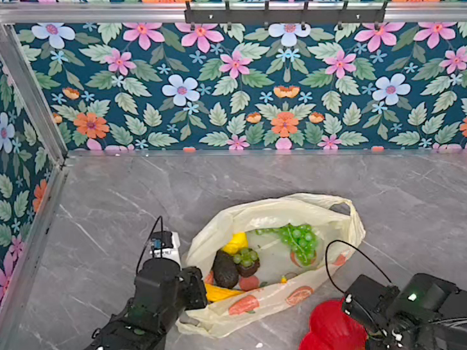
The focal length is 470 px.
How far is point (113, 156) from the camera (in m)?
1.249
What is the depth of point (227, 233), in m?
0.933
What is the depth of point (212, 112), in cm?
117.7
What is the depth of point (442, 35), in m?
1.018
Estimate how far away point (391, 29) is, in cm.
100.2
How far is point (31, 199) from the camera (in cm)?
115.1
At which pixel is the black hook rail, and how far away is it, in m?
(267, 16), 0.939 m
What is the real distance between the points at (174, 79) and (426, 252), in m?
0.699
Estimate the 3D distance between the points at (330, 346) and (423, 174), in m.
0.529
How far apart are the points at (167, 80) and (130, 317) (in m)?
0.603
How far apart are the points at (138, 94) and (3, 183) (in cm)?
36.1
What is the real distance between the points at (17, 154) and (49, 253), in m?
0.245
